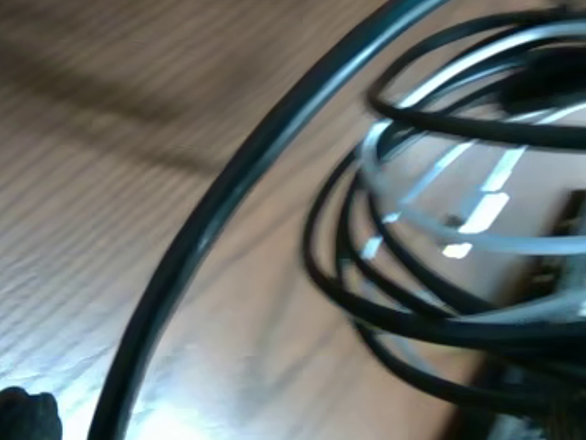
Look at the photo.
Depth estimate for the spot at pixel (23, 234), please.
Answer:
6.6 inches
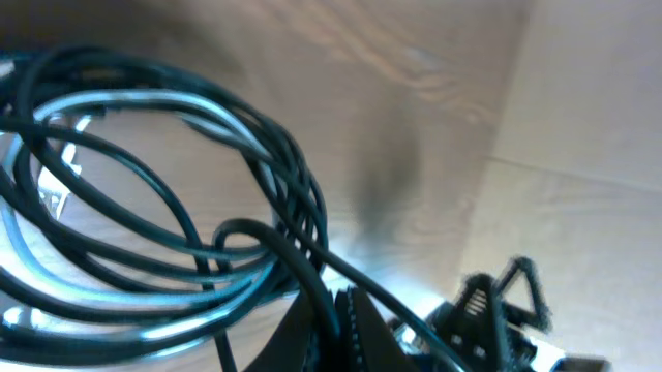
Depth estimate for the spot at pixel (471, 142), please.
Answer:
27.8 inches
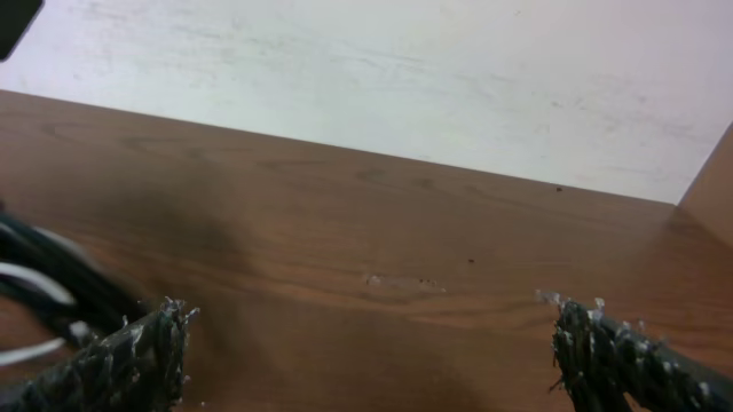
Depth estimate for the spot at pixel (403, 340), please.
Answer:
11.9 inches
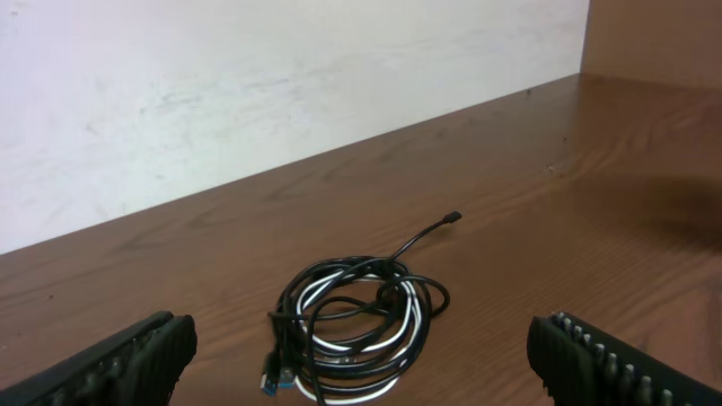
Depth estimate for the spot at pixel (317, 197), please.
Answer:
20.6 inches
